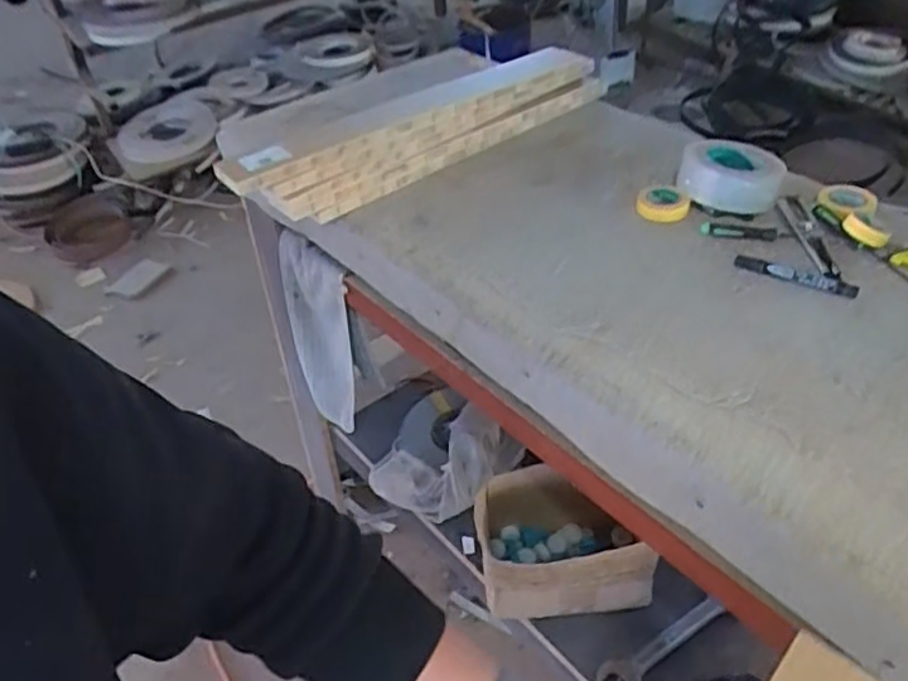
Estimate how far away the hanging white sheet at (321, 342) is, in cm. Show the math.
Opposite edges: (307, 239), (334, 424)
Real size ≈ 31.3 cm
Size in pixels = √((334 − 307)² + (424 − 239)²) = 187 px
Focal length ≈ 760 px
Depth = focal length × real size ÷ size in pixels = 760 × 31.3 ÷ 187 = 127.2 cm
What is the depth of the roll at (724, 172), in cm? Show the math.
Opposite edges: (676, 176), (785, 176)
Real size ≈ 13.9 cm
Size in pixels = 785 − 676 = 109 px
Depth = focal length × real size ÷ size in pixels = 760 × 13.9 ÷ 109 = 96.9 cm
